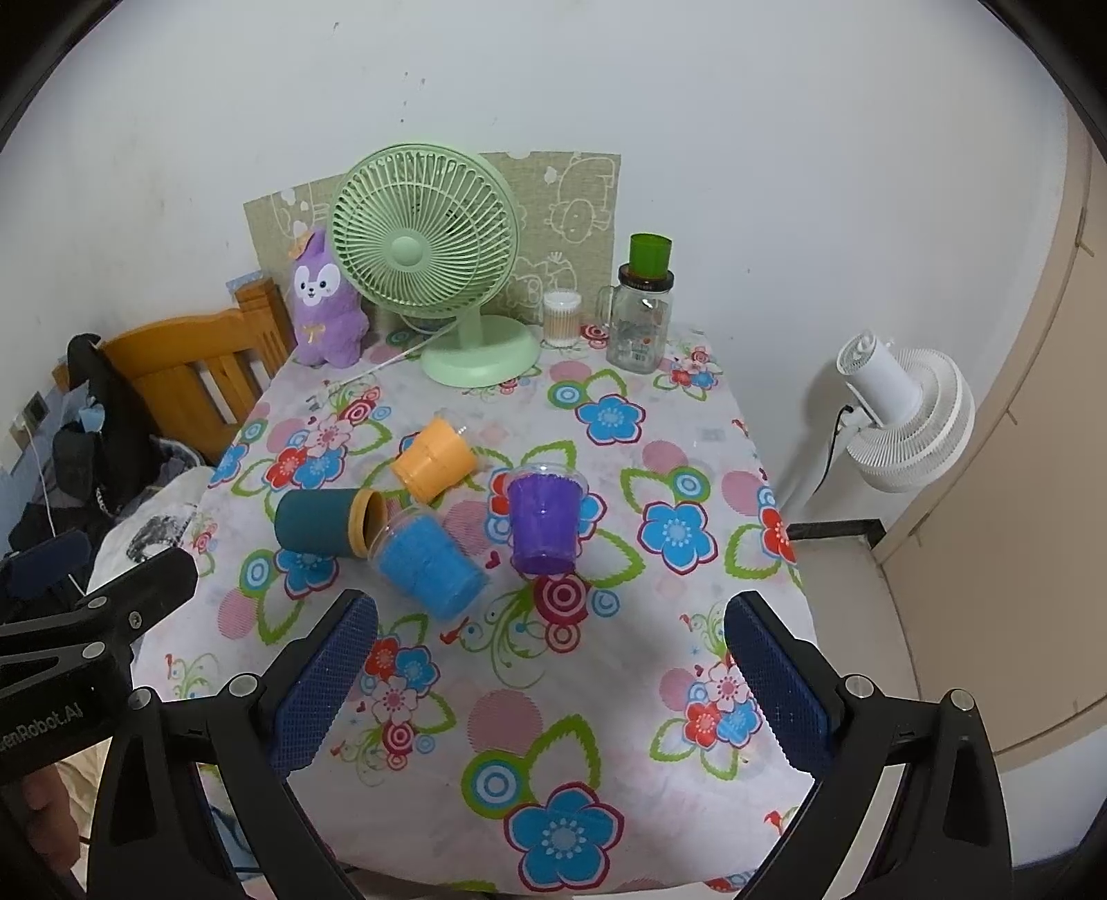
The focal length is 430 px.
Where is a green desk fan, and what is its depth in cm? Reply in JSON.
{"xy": [424, 226], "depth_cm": 35.5}
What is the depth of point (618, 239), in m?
0.568
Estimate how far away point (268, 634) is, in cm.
32.4
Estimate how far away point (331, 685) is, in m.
0.081
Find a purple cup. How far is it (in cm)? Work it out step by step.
Position in the image: (544, 495)
Endpoints: (510, 519), (578, 519)
Span in the image = 578 − 510 = 68 px
True span ≈ 5.8 cm
Depth = focal length × true span ÷ span in the image = 430 × 5.8 ÷ 68 = 36.7 cm
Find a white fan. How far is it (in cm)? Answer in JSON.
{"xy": [908, 429], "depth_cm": 52.9}
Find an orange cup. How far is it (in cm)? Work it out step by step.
Position in the image: (440, 457)
Endpoints: (402, 483), (462, 437)
Span in the image = √((462 − 402)² + (483 − 437)²) = 76 px
True span ≈ 7.3 cm
Depth = focal length × true span ÷ span in the image = 430 × 7.3 ÷ 76 = 41.3 cm
